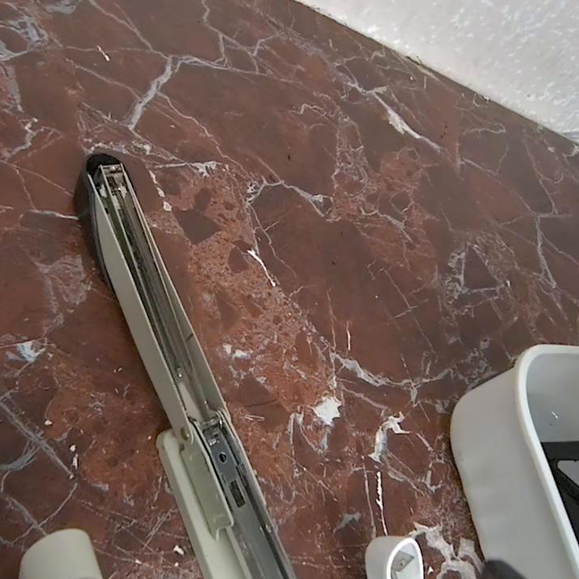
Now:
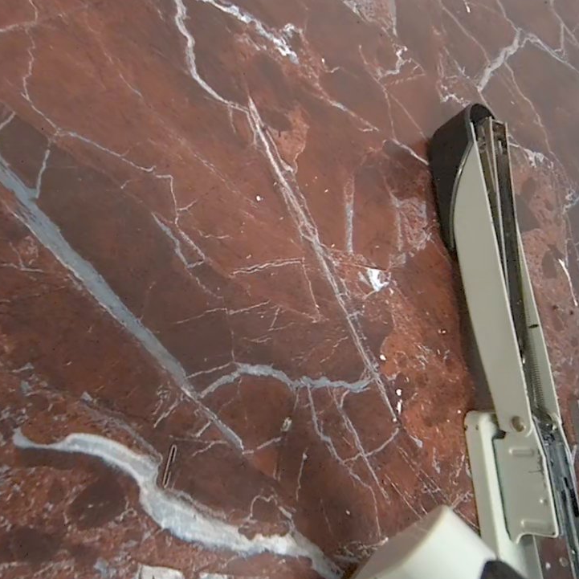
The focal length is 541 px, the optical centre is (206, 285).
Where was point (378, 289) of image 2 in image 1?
[34, 359]
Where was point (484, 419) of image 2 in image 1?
[168, 438]
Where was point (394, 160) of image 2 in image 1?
[36, 229]
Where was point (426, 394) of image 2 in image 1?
[106, 437]
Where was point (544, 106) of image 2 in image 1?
[210, 116]
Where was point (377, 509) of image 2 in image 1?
hidden
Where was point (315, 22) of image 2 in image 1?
out of view
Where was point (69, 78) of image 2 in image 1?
out of view
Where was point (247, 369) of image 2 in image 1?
out of view
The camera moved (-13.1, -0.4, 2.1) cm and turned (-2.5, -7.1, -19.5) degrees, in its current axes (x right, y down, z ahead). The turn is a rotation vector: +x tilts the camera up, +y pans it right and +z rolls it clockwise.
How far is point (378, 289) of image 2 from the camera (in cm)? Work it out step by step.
Match in image 1: (34, 359)
Lens distortion: small
Without the rotation = (34, 359) rotated by (2.5, 7.1, 19.5) degrees = (94, 285)
Disparity in x = 94 - 378 = -284 px
Pixels from centre = 94 - 206 = -112 px
Depth = (focal length * move right - pixels from centre * move ahead) / disparity = (541 * (-13.1) - (-112) * 2.1) / (-284) = (-7087.1 - (-235.2)) / (-284) = -6851.9 / (-284) = 24.1 cm
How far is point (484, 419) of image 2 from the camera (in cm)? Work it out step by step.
Match in image 1: (168, 438)
Lens distortion: small, but non-square pixels can throw off triangulation
Depth: about 24.1 cm
